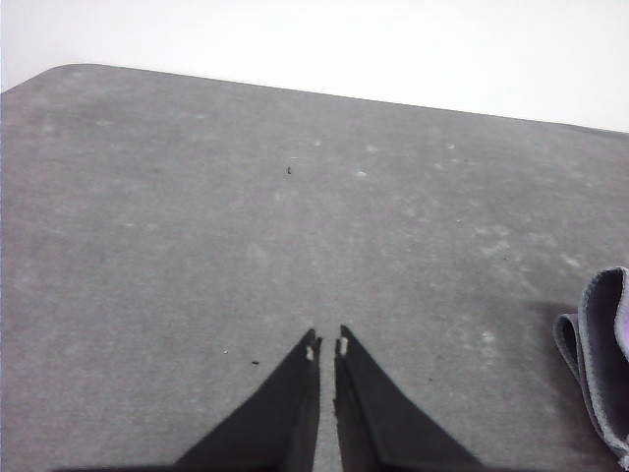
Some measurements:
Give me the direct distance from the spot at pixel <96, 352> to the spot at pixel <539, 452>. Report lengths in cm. About 24.0 centimetres.
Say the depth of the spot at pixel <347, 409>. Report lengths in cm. Roughly 9.1 centimetres.
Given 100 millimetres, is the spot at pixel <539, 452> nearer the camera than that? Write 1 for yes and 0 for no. 0
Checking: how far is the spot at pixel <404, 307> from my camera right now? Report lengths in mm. 312 millimetres or so.
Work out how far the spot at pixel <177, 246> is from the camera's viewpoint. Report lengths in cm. 33.3 centimetres.
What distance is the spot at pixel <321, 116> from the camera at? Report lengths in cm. Looks like 62.0 centimetres.
